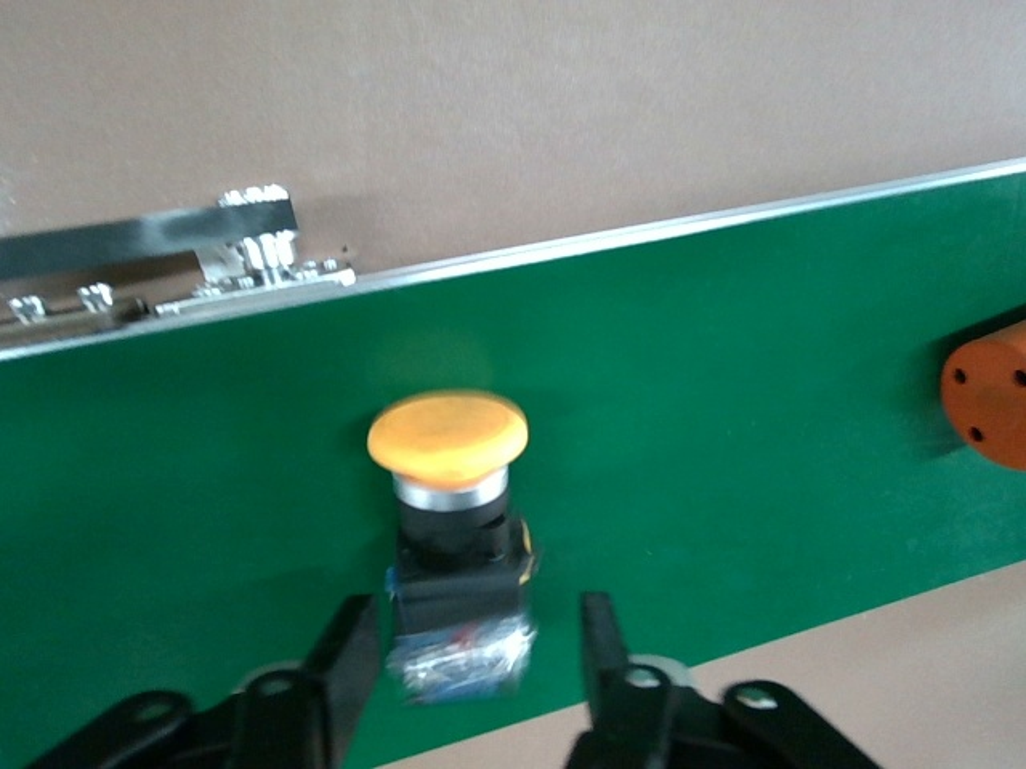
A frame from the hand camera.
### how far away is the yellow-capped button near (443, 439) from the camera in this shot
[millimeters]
around 153 mm

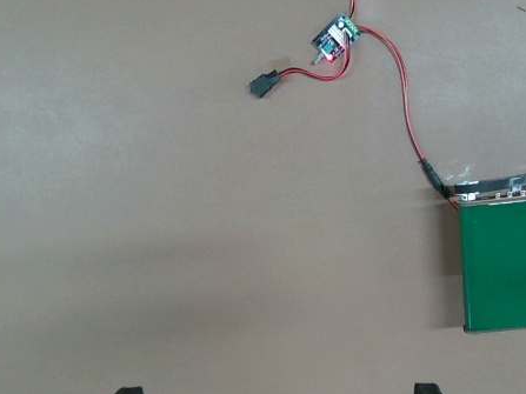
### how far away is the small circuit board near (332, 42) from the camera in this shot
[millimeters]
around 543 mm

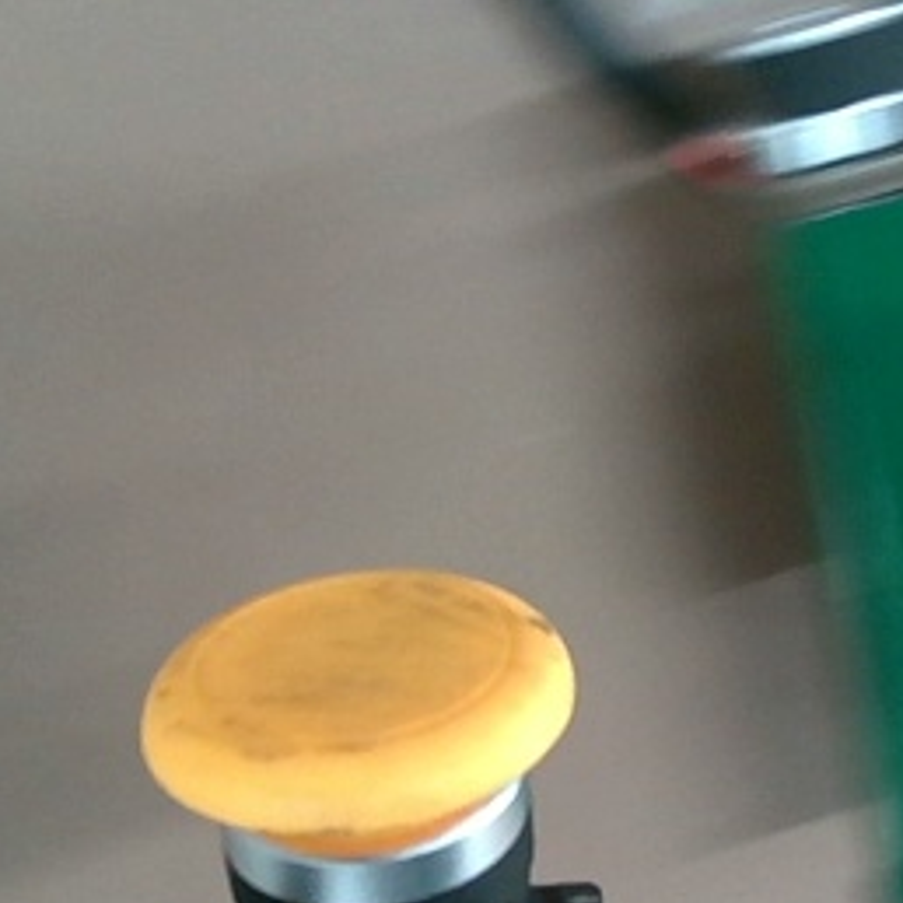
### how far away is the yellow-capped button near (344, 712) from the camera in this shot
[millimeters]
around 124 mm

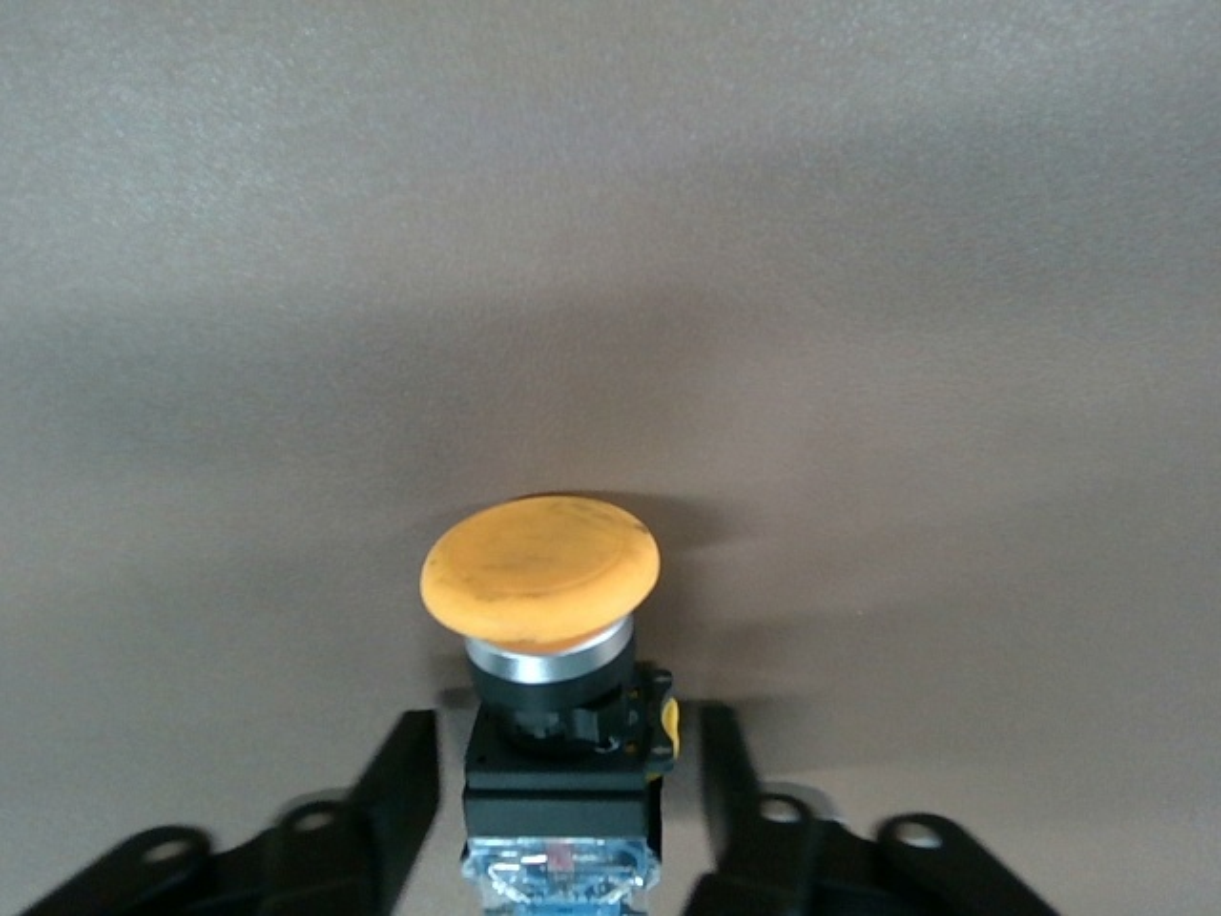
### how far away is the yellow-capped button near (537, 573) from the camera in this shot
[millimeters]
around 115 mm

